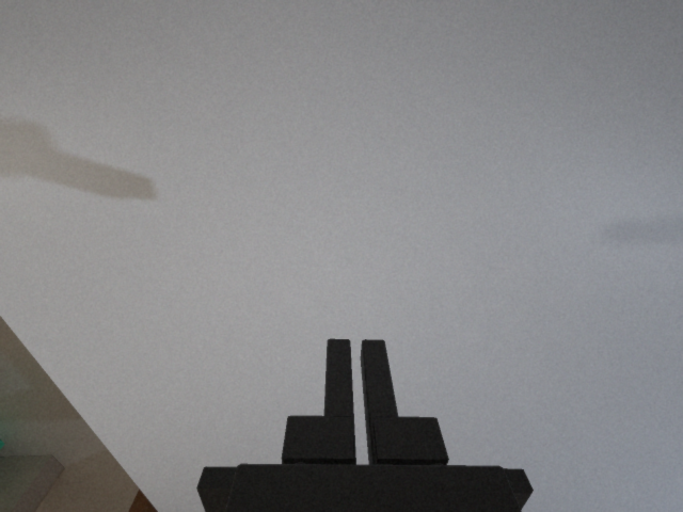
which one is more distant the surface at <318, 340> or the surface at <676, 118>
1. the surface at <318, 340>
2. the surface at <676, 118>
1. the surface at <318, 340>
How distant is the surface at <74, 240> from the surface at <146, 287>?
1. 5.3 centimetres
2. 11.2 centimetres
1. 5.3 centimetres
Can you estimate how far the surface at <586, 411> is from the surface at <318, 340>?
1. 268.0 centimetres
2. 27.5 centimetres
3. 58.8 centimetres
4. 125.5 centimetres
2. 27.5 centimetres
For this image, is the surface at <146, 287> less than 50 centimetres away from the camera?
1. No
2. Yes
2. Yes
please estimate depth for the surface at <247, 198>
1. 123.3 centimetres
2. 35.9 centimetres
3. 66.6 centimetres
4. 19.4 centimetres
4. 19.4 centimetres
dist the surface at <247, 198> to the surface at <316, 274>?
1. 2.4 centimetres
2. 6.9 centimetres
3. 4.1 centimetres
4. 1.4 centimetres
2. 6.9 centimetres
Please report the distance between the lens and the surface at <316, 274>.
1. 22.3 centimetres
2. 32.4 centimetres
1. 22.3 centimetres
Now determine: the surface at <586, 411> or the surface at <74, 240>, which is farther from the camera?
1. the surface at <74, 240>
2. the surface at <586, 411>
2. the surface at <586, 411>
